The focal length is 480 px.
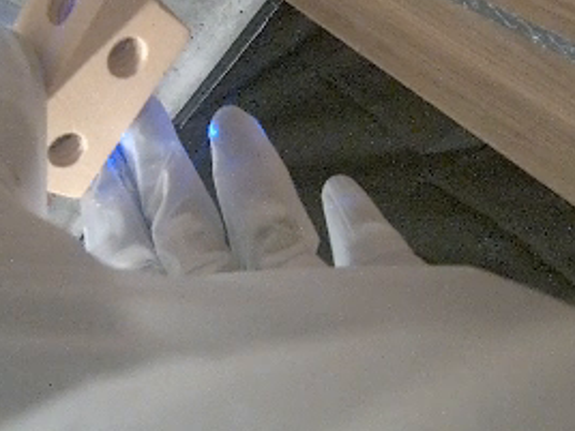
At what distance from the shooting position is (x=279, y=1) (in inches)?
30.86

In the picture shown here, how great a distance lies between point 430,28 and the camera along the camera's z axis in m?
0.414

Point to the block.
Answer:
(89, 65)

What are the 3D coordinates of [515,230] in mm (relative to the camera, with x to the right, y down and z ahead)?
(218, 16, 532)

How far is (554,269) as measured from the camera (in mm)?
506

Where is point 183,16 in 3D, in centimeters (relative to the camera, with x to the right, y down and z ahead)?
(-17.5, -29.8, 77.3)

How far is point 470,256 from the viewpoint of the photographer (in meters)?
0.544

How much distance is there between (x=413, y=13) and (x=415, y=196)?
22.4 cm

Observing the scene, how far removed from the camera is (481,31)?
1.143 ft

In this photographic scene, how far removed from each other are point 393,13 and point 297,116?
27.5 cm

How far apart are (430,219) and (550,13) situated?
0.317 meters

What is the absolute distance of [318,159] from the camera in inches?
26.51

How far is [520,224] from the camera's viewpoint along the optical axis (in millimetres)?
530

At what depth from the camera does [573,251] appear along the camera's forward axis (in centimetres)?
50.2

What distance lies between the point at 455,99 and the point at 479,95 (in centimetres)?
5.8
